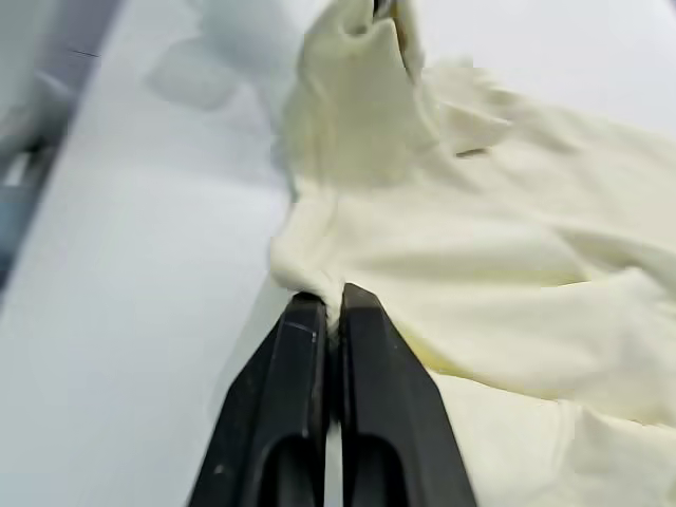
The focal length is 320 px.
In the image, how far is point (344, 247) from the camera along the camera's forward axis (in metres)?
0.141

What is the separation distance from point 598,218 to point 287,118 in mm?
200

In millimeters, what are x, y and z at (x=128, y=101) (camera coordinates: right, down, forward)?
(-110, -89, 168)

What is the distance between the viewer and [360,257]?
136mm

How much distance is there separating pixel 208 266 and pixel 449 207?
126mm

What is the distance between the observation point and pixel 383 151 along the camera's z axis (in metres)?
0.170

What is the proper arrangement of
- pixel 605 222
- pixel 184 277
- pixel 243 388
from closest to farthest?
1. pixel 243 388
2. pixel 184 277
3. pixel 605 222

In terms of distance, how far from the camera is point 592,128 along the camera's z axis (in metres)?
0.241

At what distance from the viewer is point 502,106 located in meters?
0.231

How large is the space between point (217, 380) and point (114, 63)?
0.180m

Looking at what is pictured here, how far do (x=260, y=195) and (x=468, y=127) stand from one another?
141mm

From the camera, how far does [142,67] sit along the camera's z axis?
0.179 metres

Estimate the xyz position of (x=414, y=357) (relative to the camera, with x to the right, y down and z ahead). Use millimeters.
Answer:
(16, 18, 67)

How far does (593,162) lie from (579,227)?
3.03 inches

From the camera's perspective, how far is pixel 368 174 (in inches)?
6.65

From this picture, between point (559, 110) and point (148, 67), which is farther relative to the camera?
point (559, 110)

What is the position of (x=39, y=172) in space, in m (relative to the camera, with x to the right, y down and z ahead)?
(-0.135, -0.044, 0.144)

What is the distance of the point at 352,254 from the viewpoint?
0.137m

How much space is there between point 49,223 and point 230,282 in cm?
7.9

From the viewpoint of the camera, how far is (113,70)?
0.172 m

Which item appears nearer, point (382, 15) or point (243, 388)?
point (243, 388)

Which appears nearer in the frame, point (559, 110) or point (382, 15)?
point (382, 15)

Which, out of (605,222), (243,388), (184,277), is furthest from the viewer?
(605,222)
